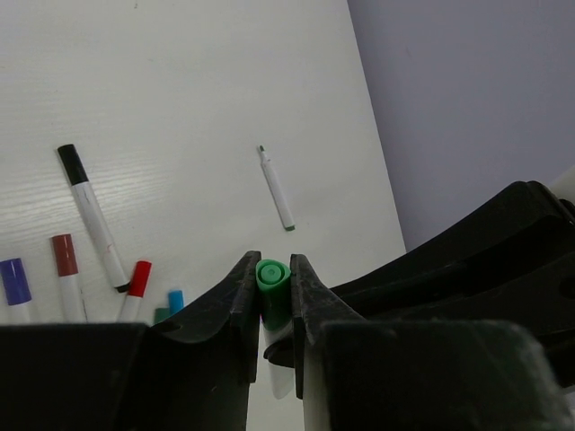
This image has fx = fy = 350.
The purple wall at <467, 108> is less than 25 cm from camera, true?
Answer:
No.
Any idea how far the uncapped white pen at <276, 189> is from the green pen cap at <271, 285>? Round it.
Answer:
32 cm.
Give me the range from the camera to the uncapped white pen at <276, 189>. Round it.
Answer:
43 cm.
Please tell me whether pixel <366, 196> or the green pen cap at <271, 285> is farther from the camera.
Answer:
Pixel <366, 196>.
